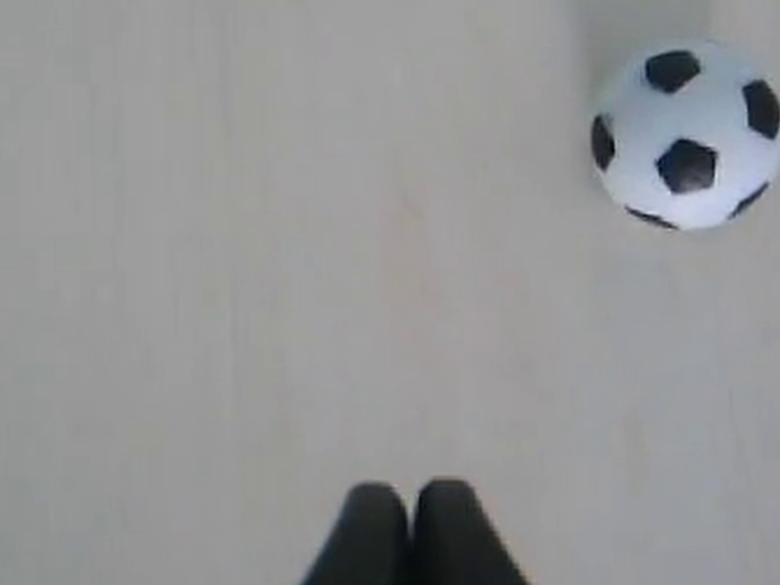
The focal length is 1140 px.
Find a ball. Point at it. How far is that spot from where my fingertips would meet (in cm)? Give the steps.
Where the fingertips would meet: at (417, 564), depth ~ 12.0 cm
Ball: at (688, 127), depth ~ 19.9 cm
Ahead = object depth - fingertip depth = 19.9 - 12.0 = 7.9 cm
Right of the fingertips ~ 4.6 cm
Down from the fingertips ~ -5.5 cm
Total distance = sqrt(ahead**2 + right**2 + down**2) = sqrt(7.9**2 + 4.6**2 + (-5.5)**2) = 10.7 cm
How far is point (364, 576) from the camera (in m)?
0.095
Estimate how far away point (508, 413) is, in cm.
22.3
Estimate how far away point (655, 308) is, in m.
0.230
